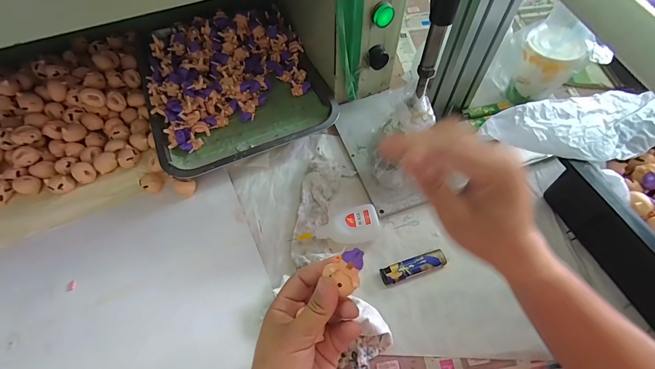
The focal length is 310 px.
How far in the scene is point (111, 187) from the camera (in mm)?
429

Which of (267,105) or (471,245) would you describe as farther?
(267,105)

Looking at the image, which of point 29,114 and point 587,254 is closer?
point 587,254

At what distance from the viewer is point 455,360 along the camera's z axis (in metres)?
0.332

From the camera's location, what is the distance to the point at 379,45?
17.51 inches

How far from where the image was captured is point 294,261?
377 millimetres

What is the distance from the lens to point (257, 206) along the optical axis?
423mm

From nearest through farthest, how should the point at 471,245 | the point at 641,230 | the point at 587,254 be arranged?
the point at 471,245 < the point at 641,230 < the point at 587,254

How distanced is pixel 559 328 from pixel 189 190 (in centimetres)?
42.6

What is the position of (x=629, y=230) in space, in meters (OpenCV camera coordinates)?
(0.300, 0.046, 0.310)

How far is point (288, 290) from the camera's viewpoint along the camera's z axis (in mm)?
288

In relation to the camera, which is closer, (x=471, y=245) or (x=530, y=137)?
(x=471, y=245)

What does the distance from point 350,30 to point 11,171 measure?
0.491 meters

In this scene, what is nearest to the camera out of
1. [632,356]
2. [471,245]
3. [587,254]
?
[471,245]

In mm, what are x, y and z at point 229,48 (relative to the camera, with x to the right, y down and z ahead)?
(-161, -221, 509)

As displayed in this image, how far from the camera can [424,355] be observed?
0.335m

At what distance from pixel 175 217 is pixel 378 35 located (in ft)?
1.222

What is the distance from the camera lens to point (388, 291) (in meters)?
0.368

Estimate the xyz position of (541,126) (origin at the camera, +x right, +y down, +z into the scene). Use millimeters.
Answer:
(244, -66, 355)

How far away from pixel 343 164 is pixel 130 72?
1.198ft

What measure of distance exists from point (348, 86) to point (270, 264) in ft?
0.928

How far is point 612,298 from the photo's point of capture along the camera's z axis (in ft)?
1.184

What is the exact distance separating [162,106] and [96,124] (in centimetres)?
9.6
